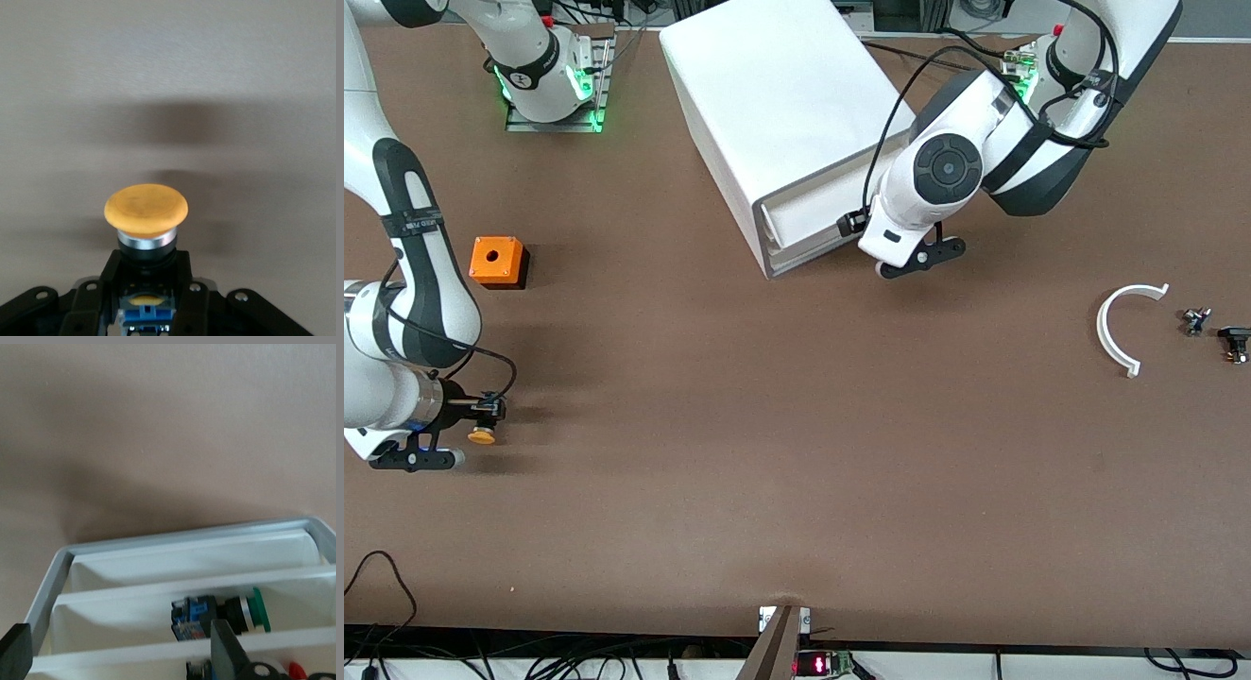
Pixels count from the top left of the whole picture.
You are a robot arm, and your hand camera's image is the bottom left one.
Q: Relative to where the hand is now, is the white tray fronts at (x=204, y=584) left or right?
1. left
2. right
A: 2
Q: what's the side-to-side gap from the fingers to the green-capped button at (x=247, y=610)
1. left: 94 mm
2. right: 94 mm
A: 2
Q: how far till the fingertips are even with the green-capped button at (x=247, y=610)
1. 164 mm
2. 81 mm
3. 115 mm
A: 2
